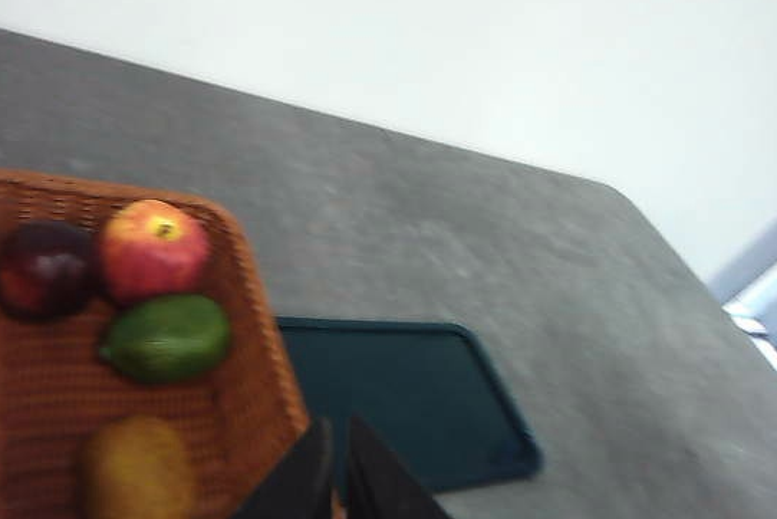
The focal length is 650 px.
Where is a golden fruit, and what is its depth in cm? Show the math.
Position in the image: (138, 483)
Edges: (84, 496), (195, 474)
Size in pixels = √((195 - 84)² + (496 - 474)²) = 113 px
Real size ≈ 5.6 cm
Distance from the camera = focal length × real size / size in pixels = 650 × 5.6 / 113 = 32.2 cm
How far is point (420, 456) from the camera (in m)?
0.505
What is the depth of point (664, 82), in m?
1.012
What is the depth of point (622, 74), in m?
0.971
